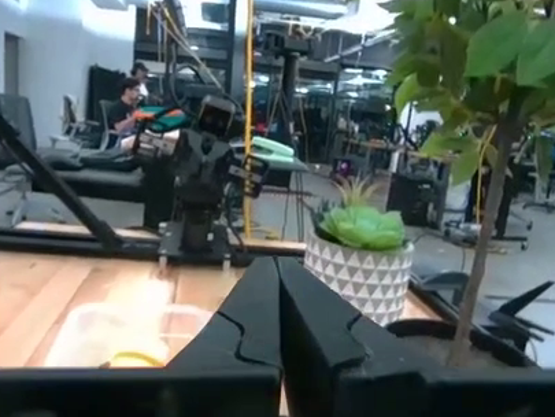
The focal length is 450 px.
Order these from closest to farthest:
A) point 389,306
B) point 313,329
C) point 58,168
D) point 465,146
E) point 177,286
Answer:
point 313,329
point 465,146
point 389,306
point 177,286
point 58,168

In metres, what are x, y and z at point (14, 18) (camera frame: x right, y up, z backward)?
(-2.823, 2.039, -4.450)

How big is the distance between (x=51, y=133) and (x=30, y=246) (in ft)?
15.140

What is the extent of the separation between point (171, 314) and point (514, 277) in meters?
3.961

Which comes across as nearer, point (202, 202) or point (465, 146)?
point (465, 146)

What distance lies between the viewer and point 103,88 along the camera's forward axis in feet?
15.866

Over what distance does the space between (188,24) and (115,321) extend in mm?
4818

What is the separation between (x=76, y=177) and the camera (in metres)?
1.134

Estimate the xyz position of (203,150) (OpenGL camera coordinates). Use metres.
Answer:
(-0.105, 0.082, -0.614)

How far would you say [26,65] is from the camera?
14.961ft

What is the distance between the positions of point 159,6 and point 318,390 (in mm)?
5412

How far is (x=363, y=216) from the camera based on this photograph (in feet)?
1.801

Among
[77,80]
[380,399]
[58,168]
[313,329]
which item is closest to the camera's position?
[380,399]

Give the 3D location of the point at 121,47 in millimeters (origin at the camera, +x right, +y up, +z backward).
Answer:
(-1795, 1848, -4893)

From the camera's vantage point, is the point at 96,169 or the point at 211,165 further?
the point at 96,169

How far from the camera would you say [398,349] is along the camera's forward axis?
65 millimetres

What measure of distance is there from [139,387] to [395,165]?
5.490 meters

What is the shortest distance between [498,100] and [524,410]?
315mm

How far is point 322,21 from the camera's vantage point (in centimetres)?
542.0

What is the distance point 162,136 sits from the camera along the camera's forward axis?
0.597m

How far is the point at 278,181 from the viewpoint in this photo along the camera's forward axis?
1211 mm

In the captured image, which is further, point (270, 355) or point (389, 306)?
point (389, 306)

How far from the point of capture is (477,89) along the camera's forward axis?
12.37 inches
